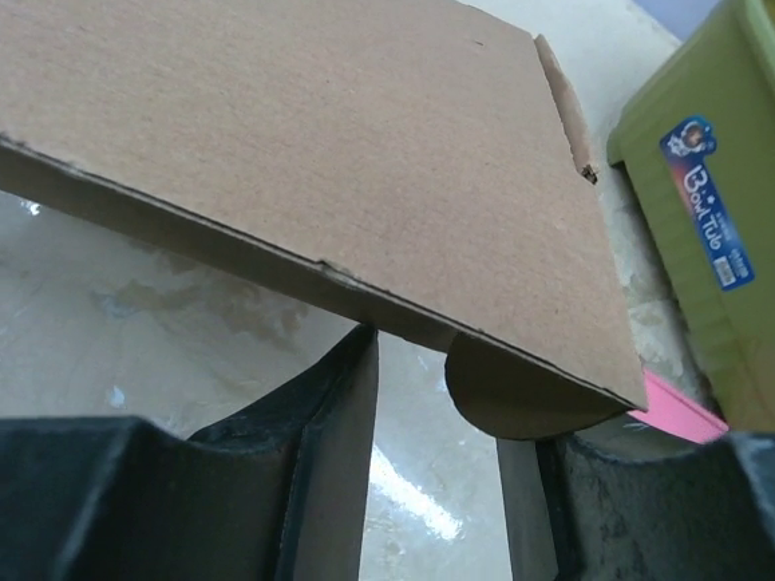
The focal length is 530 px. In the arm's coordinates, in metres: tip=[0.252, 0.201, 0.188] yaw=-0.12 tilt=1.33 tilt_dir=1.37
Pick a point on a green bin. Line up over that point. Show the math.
Green bin: at (740, 180)
Where the gripper would land: (432, 331)
Error right in the picture: about 0.224 m
Error up in the picture: about 0.144 m
Picture right, in the arm's axes = (cos(yaw), sin(yaw)) = (cos(-0.12), sin(-0.12)) = (0.993, -0.120)
Picture up, in the arm's axes = (-sin(yaw), cos(yaw)) = (0.120, 0.993)
Move = error right * picture right + error up * picture up = 0.224 * (0.993, -0.120) + 0.144 * (0.120, 0.993) = (0.240, 0.116) m
Goal = tip + move = (0.252, 0.201) + (0.240, 0.116) = (0.492, 0.317) m
Length of the move = sqrt(0.240^2 + 0.116^2) = 0.267 m
Lined up already (within 0.02 m)? 0.267 >= 0.02, so no
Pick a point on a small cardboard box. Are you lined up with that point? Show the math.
Small cardboard box: at (276, 111)
Where the gripper would land: (432, 331)
Error right in the picture: about -0.049 m
Error up in the picture: about 0.022 m
Picture right, in the arm's axes = (cos(yaw), sin(yaw)) = (cos(-0.12), sin(-0.12)) = (0.993, -0.120)
Picture up, in the arm's axes = (-sin(yaw), cos(yaw)) = (0.120, 0.993)
Move = error right * picture right + error up * picture up = -0.049 * (0.993, -0.120) + 0.022 * (0.120, 0.993) = (-0.046, 0.028) m
Goal = tip + move = (0.252, 0.201) + (-0.046, 0.028) = (0.206, 0.229) m
Length of the move = sqrt((-0.046)^2 + 0.028^2) = 0.054 m
Lined up (within 0.02 m)? 0.054 >= 0.02, so no
